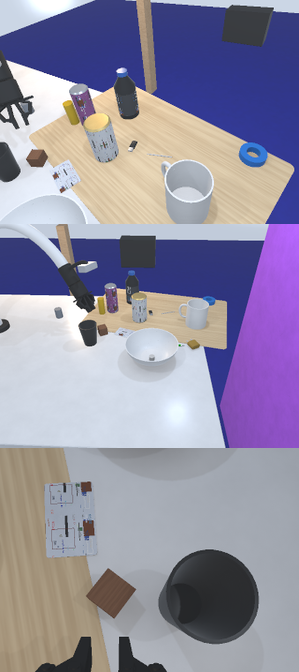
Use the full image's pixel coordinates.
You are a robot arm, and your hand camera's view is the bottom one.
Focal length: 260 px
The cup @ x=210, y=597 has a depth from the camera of 0.258 m.
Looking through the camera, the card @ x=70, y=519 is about 0.277 m away.
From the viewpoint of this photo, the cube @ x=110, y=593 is 0.233 m away.
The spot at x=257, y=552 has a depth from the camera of 0.304 m.
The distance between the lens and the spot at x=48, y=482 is 0.285 m.
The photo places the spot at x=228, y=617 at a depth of 0.218 m.
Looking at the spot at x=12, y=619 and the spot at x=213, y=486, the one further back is the spot at x=213, y=486.
